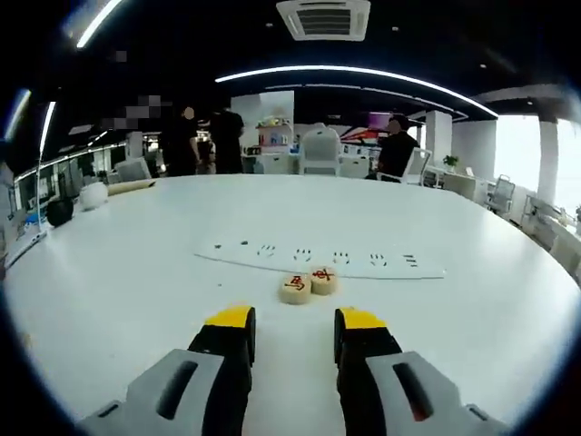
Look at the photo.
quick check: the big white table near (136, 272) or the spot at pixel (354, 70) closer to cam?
big white table near (136, 272)
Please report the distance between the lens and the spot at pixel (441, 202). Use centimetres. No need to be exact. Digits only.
43
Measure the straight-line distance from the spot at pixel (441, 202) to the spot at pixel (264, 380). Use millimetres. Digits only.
584
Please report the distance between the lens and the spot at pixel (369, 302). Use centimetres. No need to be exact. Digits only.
14
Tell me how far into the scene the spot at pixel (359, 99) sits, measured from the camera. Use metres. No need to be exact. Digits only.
4.25
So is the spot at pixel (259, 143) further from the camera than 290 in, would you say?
No
